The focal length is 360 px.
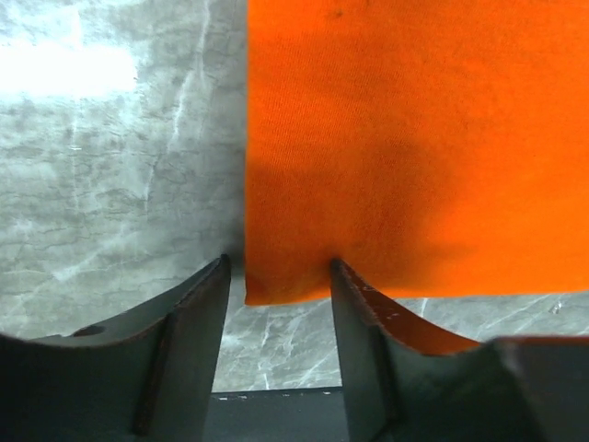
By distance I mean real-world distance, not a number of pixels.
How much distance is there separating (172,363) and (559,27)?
140 millimetres

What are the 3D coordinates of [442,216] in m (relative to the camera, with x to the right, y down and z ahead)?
(0.060, -0.003, 0.144)

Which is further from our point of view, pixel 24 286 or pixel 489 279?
pixel 489 279

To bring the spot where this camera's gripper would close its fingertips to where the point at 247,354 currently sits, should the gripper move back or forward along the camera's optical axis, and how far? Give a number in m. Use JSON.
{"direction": "forward", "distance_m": 0.041}

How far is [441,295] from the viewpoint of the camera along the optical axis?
17.2 centimetres

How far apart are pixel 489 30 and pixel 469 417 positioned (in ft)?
0.348

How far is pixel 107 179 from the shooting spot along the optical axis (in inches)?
4.76

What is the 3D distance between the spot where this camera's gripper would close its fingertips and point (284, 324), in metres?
0.046

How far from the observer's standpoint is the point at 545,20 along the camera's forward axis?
0.103 metres

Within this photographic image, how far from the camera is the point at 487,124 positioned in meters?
0.121

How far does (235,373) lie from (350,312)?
0.129 metres

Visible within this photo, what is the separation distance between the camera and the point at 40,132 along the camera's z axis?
10.9 centimetres

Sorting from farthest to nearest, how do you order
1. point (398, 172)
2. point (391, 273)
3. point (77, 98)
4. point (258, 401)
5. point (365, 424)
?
point (258, 401)
point (391, 273)
point (398, 172)
point (77, 98)
point (365, 424)

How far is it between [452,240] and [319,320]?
7.5cm

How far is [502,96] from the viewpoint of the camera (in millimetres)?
115

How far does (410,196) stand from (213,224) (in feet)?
0.248

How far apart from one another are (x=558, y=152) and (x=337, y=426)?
218mm

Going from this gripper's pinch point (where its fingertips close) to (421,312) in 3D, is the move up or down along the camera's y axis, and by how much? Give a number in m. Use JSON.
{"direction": "down", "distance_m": 0.030}

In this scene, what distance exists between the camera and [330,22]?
9.8 cm

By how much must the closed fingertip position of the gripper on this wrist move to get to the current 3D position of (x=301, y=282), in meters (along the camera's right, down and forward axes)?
(0.009, 0.007, 0.003)

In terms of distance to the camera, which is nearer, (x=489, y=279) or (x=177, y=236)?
(x=177, y=236)

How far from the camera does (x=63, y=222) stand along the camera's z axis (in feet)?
0.420

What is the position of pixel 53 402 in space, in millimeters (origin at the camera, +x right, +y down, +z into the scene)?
(-32, 24, 47)

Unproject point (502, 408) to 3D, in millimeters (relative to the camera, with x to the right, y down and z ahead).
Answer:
(19, 17, 33)

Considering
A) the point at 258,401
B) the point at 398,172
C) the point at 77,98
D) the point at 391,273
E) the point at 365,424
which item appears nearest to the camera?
the point at 365,424

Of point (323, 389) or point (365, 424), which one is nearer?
point (365, 424)

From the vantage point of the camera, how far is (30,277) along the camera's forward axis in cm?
14.0
